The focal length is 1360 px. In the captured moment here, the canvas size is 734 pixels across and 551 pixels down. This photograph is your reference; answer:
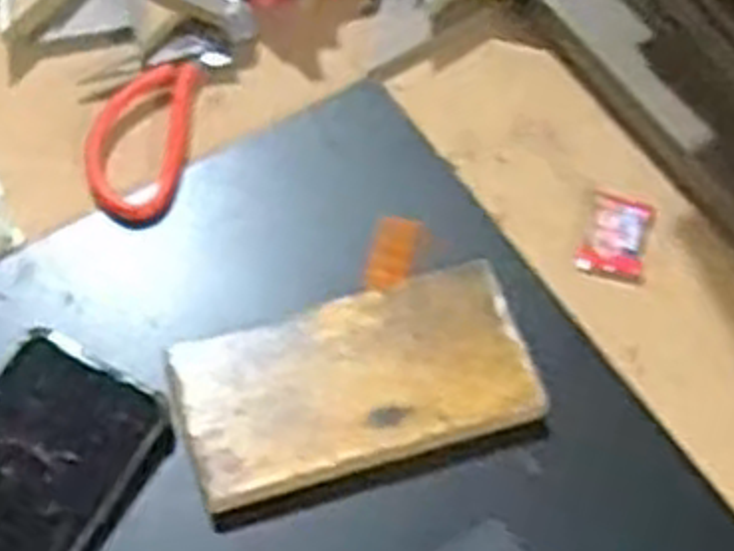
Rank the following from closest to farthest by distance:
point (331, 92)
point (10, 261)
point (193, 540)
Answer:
point (193, 540)
point (10, 261)
point (331, 92)

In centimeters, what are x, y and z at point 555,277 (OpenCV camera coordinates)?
(8.8, 0.1, 64.8)

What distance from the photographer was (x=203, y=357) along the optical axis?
1.982ft

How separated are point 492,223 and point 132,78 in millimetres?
194

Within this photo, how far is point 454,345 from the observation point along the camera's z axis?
2.000ft

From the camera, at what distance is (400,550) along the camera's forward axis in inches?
22.45

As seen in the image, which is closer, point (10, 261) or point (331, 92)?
point (10, 261)

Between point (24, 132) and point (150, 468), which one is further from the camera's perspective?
point (24, 132)

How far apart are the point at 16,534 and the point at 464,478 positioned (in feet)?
0.63

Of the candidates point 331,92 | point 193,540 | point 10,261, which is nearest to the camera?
point 193,540

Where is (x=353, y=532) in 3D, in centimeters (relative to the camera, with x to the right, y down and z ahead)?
(-0.6, 10.7, 57.3)

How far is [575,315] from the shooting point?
641 millimetres

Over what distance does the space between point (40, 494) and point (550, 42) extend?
1.115ft

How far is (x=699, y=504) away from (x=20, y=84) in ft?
1.28

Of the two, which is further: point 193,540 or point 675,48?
point 675,48

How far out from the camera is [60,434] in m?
0.58

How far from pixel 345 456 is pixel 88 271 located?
0.15 metres

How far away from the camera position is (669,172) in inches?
26.39

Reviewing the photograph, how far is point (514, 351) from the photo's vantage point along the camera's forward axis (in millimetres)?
606

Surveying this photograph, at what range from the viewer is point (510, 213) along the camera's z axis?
2.184 ft

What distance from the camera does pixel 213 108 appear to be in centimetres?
68.7

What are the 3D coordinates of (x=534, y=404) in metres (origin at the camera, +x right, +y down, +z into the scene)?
(0.072, 0.056, 0.595)

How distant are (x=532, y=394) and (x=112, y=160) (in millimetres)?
237
